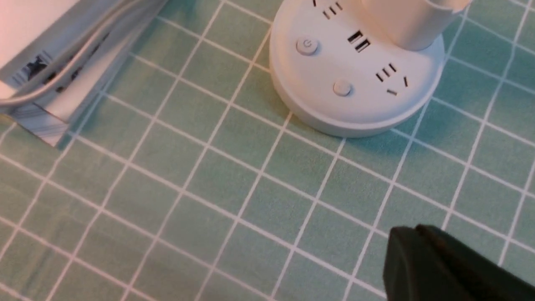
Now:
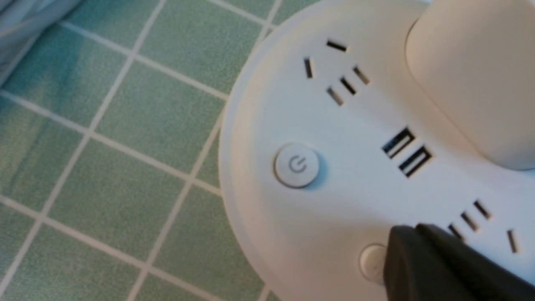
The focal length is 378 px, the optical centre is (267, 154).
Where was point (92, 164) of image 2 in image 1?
[203, 53]
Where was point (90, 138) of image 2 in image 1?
[202, 40]
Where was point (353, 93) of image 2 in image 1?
[335, 13]
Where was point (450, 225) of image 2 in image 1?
[377, 73]
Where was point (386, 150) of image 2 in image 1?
[349, 40]
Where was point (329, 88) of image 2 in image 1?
[324, 11]
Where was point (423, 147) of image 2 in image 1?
[366, 39]
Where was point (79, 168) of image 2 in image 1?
[197, 55]
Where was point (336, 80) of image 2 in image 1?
[327, 8]
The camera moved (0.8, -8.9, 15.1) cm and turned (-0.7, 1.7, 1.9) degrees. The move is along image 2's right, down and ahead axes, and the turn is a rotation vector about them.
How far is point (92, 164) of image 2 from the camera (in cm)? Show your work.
Same point in image 1: (203, 53)
Lens distortion: small
Corrected for the turn = (203, 53) rotated by (0.7, -1.7, -1.9) degrees = (188, 50)
Parallax in y = 50 − 164 = -114 px
Pixels from centre = 50 − 154 = -104 px
Depth = (focal length × move down − pixels from centre × move ahead) ÷ parallax = (378 × (-8.9) − (-104) × 15.1) ÷ (-114) = (-3364.2 − (-1570.4)) ÷ (-114) = -1793.8 ÷ (-114) = 15.7 cm
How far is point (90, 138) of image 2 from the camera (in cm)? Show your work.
Same point in image 1: (202, 40)
Lens distortion: small
Corrected for the turn = (202, 40) rotated by (0.7, -1.7, -1.9) degrees = (186, 37)
Parallax in y = 37 − 138 = -101 px
Pixels from centre = 37 − 154 = -117 px
Depth = (focal length × move down − pixels from centre × move ahead) ÷ parallax = (378 × (-8.9) − (-117) × 15.1) ÷ (-101) = (-3364.2 − (-1766.7)) ÷ (-101) = -1597.5 ÷ (-101) = 15.8 cm
